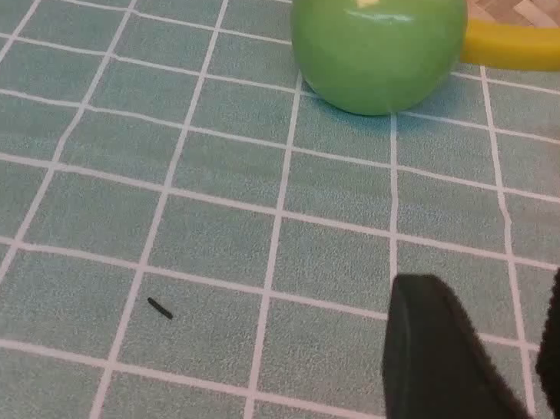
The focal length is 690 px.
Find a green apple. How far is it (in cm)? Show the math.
Location: (378, 7)
Opposite edges: (291, 26), (465, 26)
Size in pixels = 465 - 291 = 174 px
Real size ~ 7.8 cm
Depth = focal length * real size / size in pixels = 690 * 7.8 / 174 = 30.9 cm
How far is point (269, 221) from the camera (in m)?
0.285
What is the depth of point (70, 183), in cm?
28.4
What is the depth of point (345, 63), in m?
0.306
